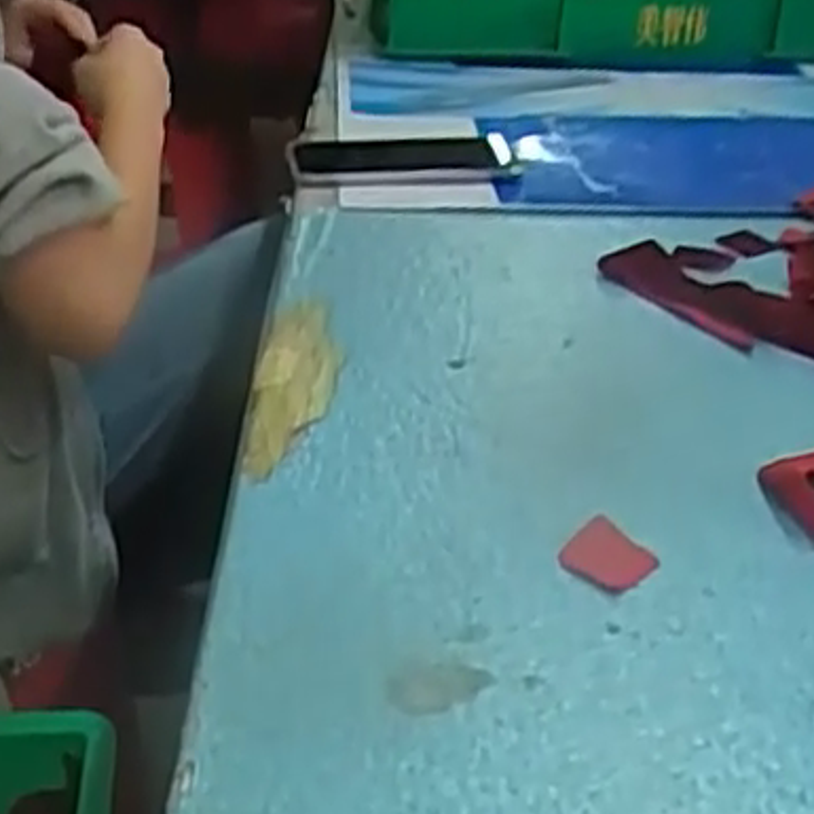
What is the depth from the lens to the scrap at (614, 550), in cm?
52.4
